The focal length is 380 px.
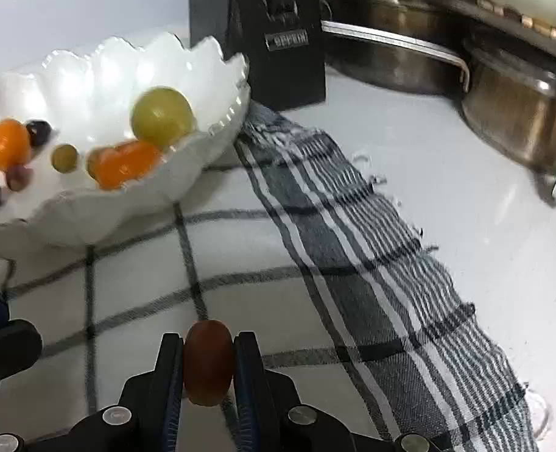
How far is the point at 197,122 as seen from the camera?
274mm

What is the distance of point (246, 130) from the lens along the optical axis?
302 millimetres

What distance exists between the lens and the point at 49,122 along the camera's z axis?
31.4 cm

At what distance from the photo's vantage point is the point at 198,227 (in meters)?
0.228

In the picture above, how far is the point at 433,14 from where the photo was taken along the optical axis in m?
0.314

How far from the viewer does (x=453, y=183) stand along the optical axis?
10.69 inches

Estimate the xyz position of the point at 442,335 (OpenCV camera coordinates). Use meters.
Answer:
(0.085, 0.053, 0.172)

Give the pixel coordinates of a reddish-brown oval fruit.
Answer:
(209, 363)

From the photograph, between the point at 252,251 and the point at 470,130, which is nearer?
the point at 252,251

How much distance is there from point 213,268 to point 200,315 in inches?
1.23

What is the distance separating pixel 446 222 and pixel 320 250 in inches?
3.76

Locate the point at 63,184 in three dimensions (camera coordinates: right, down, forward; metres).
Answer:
(-0.162, -0.034, 0.252)

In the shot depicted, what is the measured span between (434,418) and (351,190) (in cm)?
15.7

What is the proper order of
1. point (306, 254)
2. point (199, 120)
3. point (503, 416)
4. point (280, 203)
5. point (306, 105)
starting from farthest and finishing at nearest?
point (306, 105) > point (199, 120) > point (280, 203) > point (306, 254) > point (503, 416)

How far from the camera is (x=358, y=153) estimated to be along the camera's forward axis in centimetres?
29.1

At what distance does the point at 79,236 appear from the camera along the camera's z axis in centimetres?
17.7

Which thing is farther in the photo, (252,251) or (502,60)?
(502,60)

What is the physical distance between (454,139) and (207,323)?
0.981ft
